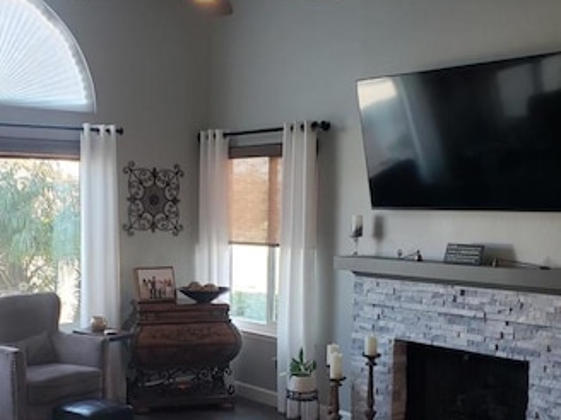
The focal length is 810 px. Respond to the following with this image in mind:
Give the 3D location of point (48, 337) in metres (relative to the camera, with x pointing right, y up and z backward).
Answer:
(-1.70, -0.93, -5.73)

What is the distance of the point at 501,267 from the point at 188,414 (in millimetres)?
2590

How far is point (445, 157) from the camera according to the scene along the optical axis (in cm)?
513

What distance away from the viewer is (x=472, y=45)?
5205 mm

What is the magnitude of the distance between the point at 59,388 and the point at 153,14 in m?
3.22

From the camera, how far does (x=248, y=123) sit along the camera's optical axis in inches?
263

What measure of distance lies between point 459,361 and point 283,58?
2.66 m

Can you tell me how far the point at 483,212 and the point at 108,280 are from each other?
282cm

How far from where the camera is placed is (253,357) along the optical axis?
6.63 metres

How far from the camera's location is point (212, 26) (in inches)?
277

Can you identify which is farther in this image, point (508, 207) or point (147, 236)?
point (147, 236)

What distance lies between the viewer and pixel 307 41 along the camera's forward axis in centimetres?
623

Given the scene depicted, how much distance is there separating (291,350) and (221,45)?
105 inches

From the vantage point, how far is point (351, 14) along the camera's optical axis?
592cm

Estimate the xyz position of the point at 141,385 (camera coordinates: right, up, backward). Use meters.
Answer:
(-1.07, -1.35, -6.07)

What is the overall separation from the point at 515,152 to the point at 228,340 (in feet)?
8.38

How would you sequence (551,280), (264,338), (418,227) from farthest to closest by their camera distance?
(264,338), (418,227), (551,280)

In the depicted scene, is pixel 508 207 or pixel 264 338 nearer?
pixel 508 207

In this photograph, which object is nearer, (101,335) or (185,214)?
(101,335)

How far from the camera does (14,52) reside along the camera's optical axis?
589 cm

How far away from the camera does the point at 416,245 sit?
550 cm

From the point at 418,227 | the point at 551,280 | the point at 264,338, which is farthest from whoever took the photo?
the point at 264,338

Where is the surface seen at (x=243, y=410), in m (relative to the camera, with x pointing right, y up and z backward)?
(-0.28, -1.57, -6.22)
